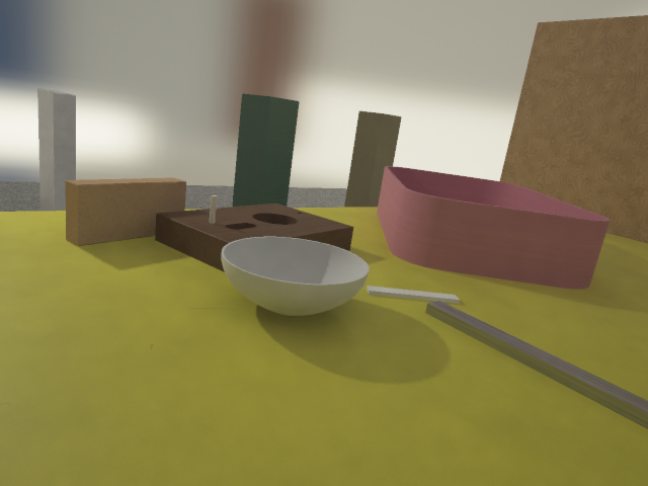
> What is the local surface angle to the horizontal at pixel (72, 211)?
90°.
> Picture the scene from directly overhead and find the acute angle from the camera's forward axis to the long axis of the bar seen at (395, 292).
83°.
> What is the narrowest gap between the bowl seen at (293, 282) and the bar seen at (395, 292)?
3.3 cm.
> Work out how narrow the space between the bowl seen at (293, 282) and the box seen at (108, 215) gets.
13.8 cm.
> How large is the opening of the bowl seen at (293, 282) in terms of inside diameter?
10.1 cm.
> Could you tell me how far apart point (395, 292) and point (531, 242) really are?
17.5 cm.
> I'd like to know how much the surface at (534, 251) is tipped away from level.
90°.
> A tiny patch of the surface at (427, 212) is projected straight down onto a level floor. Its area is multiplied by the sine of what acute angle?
0°.
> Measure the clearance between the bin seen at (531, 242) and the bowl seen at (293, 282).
13.9 cm.
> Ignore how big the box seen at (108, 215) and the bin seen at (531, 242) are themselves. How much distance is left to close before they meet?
22.6 cm.
